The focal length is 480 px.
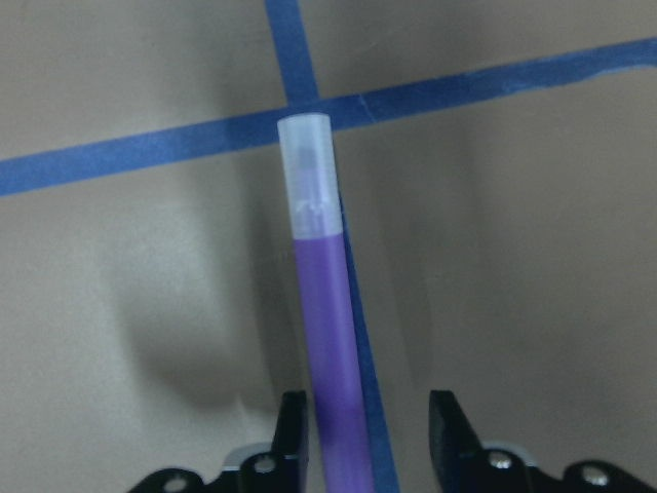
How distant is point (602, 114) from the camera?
6.47 inches

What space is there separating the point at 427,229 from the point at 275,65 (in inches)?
2.83

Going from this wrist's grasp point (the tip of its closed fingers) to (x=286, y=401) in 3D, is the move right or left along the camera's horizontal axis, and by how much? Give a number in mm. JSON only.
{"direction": "left", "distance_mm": 26}

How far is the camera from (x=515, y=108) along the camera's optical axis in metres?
0.16

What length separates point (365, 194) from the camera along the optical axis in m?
0.16

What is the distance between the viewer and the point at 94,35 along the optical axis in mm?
140

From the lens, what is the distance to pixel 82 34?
0.458 ft

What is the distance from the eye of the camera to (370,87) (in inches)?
6.00

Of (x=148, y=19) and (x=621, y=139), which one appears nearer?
(x=148, y=19)

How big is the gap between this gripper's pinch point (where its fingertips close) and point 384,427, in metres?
0.009

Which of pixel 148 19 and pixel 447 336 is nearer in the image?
pixel 148 19

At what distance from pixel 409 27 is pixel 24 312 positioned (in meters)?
0.15

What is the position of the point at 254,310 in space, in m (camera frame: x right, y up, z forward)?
(-0.025, -0.020, 0.155)

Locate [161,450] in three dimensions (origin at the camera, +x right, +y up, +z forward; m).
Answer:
(-0.056, -0.066, 0.156)

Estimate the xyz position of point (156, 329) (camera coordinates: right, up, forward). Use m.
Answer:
(-0.056, -0.026, 0.152)

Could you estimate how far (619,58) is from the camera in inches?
6.41

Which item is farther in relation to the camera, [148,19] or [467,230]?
[467,230]

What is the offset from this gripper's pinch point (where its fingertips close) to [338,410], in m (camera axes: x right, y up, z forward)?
(-0.010, 0.008, -0.015)

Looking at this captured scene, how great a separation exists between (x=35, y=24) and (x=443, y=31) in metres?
0.12

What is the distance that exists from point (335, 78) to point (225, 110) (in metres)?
0.04

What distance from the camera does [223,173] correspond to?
0.15 meters

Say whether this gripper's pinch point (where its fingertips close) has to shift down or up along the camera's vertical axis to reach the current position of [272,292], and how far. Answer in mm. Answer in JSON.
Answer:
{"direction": "up", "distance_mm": 43}

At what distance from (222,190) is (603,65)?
0.444ft

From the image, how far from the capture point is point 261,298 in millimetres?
155

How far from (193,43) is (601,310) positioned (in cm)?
16.5
